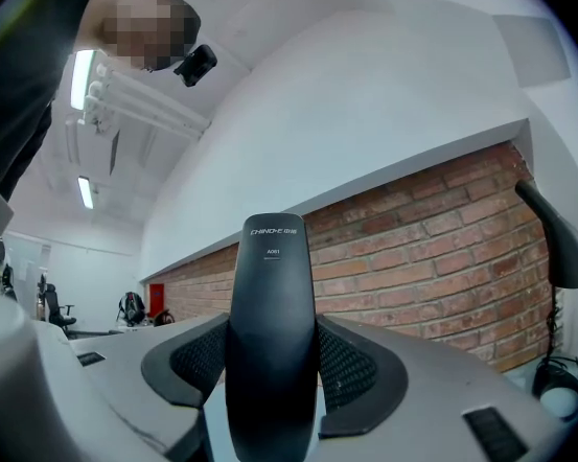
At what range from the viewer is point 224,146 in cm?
96.0

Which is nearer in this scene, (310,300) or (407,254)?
(310,300)

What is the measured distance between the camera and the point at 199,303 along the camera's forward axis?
40.59 inches

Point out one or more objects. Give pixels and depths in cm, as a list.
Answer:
- handset [272,271]: 10.4 cm

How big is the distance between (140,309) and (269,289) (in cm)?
232.5

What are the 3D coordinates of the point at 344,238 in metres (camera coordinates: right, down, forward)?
(0.193, 0.027, 0.536)

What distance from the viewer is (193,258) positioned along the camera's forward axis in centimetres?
104.6

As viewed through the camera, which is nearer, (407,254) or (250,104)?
(407,254)

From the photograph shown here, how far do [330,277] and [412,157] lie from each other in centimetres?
44.1

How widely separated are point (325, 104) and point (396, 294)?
706 millimetres

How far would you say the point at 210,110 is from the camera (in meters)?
1.430

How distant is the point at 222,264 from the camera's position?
93.3 centimetres

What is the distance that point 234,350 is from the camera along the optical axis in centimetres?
8.1

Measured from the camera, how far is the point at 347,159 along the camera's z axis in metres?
0.433

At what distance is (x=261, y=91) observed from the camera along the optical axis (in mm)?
847

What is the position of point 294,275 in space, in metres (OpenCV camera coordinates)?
(0.004, 0.030, 0.105)

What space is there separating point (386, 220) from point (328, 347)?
0.493 metres

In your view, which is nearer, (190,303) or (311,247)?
(311,247)
